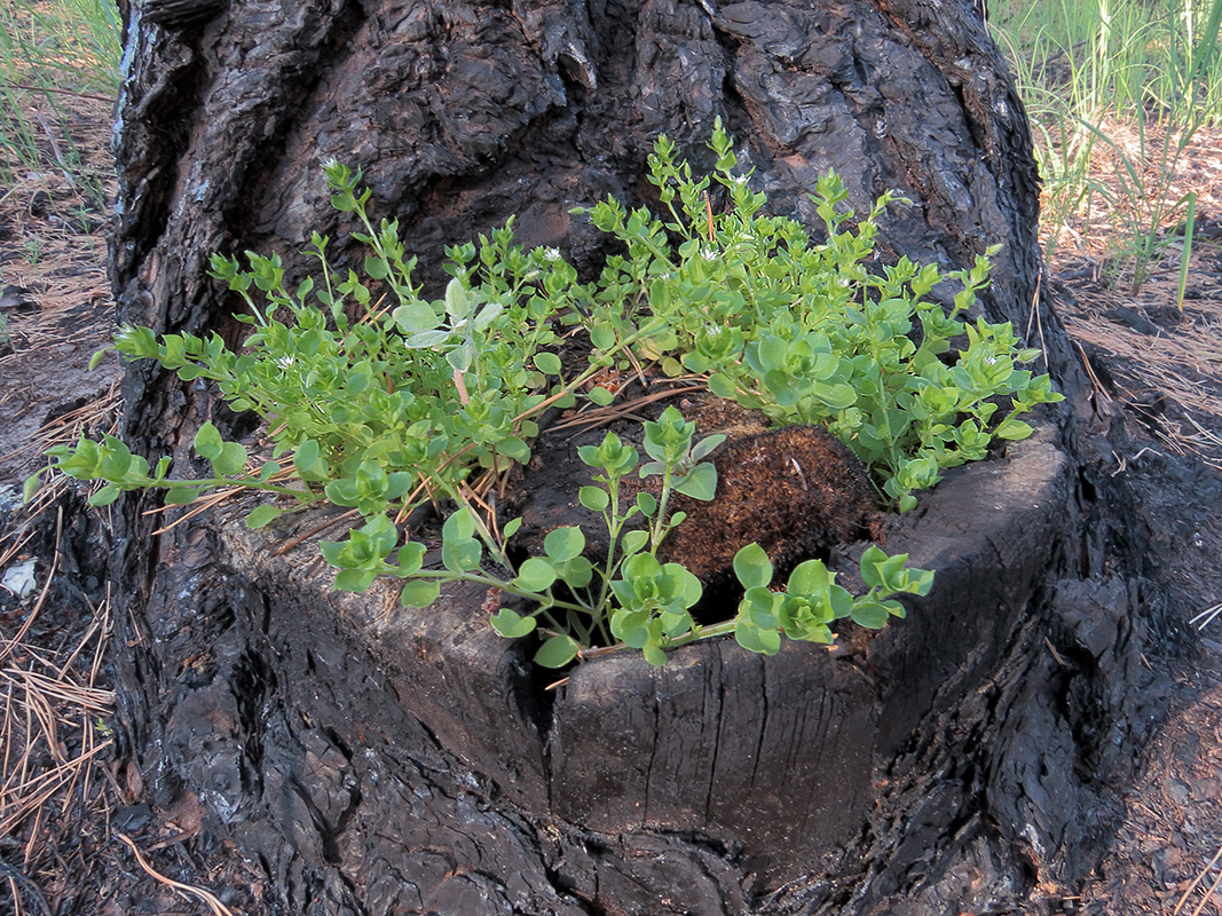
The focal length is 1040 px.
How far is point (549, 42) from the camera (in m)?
0.549
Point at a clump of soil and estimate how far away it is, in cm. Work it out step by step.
Location: (772, 502)
Edge pixels: (660, 551), (862, 468)
Size in pixels = √((862 - 660)² + (551 - 468)²) = 218 px
Actual size ≈ 8.7 cm
Depth = focal length · actual size / size in pixels = 1040 · 8.7 / 218 = 41.5 cm
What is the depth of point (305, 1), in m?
0.521
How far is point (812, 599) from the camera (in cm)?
33.1
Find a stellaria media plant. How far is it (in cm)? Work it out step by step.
Location: (504, 371)
Edge pixels: (49, 452), (1046, 379)
Size in pixels = √((1046 - 49)² + (452 - 379)²) = 1000 px
Actual size ≈ 41.6 cm
Depth = focal length · actual size / size in pixels = 1040 · 41.6 / 1000 = 43.3 cm
